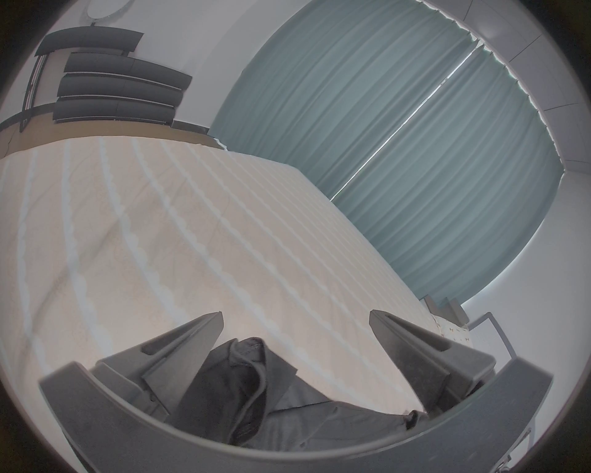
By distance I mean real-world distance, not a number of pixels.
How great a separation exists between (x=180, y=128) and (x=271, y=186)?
1.822 metres

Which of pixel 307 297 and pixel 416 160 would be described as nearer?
pixel 307 297

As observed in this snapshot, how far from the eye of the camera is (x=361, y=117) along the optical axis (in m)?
1.035

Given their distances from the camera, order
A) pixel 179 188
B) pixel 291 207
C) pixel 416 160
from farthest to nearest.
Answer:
1. pixel 416 160
2. pixel 291 207
3. pixel 179 188

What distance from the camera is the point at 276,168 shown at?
0.746 meters

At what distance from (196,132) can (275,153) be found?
115.1cm

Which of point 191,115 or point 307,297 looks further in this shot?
point 191,115

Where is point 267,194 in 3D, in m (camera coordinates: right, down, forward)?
(-0.079, -0.125, 0.462)

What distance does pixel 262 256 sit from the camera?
27.1 centimetres

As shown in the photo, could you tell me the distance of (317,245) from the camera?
43.9 centimetres

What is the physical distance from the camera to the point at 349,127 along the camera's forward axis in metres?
1.100

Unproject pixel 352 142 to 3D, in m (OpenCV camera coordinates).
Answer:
(0.467, -0.750, 1.126)

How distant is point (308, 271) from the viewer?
0.328m

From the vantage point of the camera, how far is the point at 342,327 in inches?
10.71

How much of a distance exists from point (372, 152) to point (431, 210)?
0.664 meters

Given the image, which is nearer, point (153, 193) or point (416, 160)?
point (153, 193)

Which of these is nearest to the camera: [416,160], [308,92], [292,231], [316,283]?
[316,283]

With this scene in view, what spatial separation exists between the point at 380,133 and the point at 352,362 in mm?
1413

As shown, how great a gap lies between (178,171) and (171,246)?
7.62 inches

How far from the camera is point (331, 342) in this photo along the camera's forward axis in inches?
9.05

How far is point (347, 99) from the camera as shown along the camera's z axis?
1025 mm

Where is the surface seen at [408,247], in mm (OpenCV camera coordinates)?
(969, 94, 1191)

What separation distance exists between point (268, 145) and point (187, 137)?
932 mm
